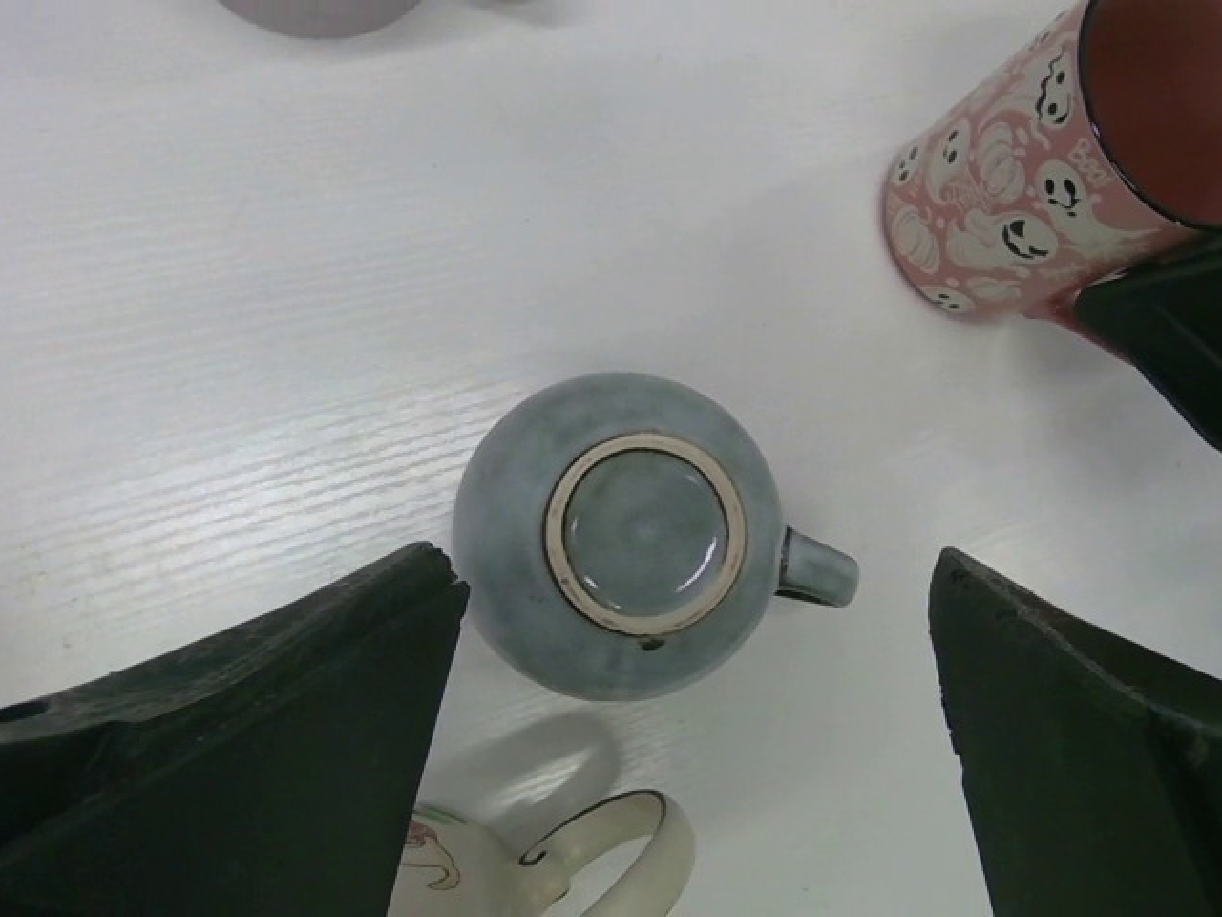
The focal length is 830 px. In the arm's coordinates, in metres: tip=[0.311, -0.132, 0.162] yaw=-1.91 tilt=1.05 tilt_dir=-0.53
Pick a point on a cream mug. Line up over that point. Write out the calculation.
Cream mug: at (459, 879)
Going straight down, the gripper lands at: (618, 563)
Offset right in the image ~ -0.036 m
Offset up in the image ~ -0.084 m
Image right, in the arm's axes = (cos(yaw), sin(yaw)) = (cos(-1.91), sin(-1.91)) = (-0.333, -0.943)
Image up, in the arm's axes = (-sin(yaw), cos(yaw)) = (0.943, -0.333)
Move = offset right * image right + offset up * image up = -0.036 * (-0.333, -0.943) + (-0.084) * (0.943, -0.333) = (-0.067, 0.062) m
New position = tip + move = (0.311, -0.132) + (-0.067, 0.062) = (0.244, -0.070) m
Length of the move = sqrt((-0.067)**2 + 0.062**2) = 0.091 m
Already lined up (within 0.02 m)? 0.091 >= 0.02, so no
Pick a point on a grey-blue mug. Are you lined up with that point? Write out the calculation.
Grey-blue mug: at (629, 553)
Going straight down, the gripper lands at: (618, 563)
Offset right in the image ~ 0.002 m
Offset up in the image ~ 0.003 m
Image right, in the arm's axes = (cos(yaw), sin(yaw)) = (cos(-1.91), sin(-1.91)) = (-0.333, -0.943)
Image up, in the arm's axes = (-sin(yaw), cos(yaw)) = (0.943, -0.333)
Move = offset right * image right + offset up * image up = 0.002 * (-0.333, -0.943) + 0.003 * (0.943, -0.333) = (0.002, -0.003) m
New position = tip + move = (0.311, -0.132) + (0.002, -0.003) = (0.313, -0.135) m
Length of the move = sqrt(0.002**2 + (-0.003)**2) = 0.004 m
Lined up (within 0.02 m)? 0.004 < 0.02, so yes
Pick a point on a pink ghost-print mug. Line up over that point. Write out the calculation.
Pink ghost-print mug: at (1135, 67)
Going straight down, the gripper lands at: (618, 563)
Offset right in the image ~ 0.171 m
Offset up in the image ~ 0.167 m
Image right, in the arm's axes = (cos(yaw), sin(yaw)) = (cos(-1.91), sin(-1.91)) = (-0.333, -0.943)
Image up, in the arm's axes = (-sin(yaw), cos(yaw)) = (0.943, -0.333)
Move = offset right * image right + offset up * image up = 0.171 * (-0.333, -0.943) + 0.167 * (0.943, -0.333) = (0.101, -0.217) m
New position = tip + move = (0.311, -0.132) + (0.101, -0.217) = (0.412, -0.349) m
Length of the move = sqrt(0.101**2 + (-0.217)**2) = 0.239 m
Already lined up (within 0.02 m)? 0.239 >= 0.02, so no
